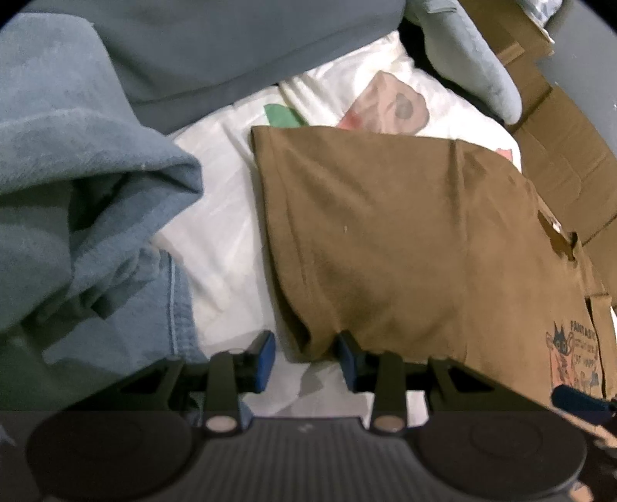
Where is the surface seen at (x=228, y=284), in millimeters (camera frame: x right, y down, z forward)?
(-45, 10, 160)

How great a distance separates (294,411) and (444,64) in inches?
16.72

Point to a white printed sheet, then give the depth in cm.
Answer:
[219, 231], 17.2 cm

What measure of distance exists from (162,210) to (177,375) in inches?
2.50

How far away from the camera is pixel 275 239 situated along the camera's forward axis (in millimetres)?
170

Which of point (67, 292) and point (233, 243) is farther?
point (233, 243)

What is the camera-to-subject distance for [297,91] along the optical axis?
244 mm

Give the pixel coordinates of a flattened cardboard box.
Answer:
(558, 146)

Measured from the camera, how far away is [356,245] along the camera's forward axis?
7.17 inches

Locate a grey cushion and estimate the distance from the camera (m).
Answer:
(201, 50), 0.145 m

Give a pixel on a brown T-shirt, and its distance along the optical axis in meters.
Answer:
(405,247), 0.192 meters

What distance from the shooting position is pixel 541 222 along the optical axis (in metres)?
0.318

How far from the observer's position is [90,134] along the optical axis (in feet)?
0.200

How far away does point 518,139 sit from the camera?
1.432 feet

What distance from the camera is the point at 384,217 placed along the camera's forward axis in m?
0.201

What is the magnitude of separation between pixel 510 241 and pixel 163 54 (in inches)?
13.76

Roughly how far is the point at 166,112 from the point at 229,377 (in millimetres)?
192

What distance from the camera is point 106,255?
87mm

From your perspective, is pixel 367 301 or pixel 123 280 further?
pixel 367 301

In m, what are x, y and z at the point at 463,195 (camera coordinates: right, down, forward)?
(0.147, -0.067, 0.228)

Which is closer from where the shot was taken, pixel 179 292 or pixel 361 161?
pixel 179 292
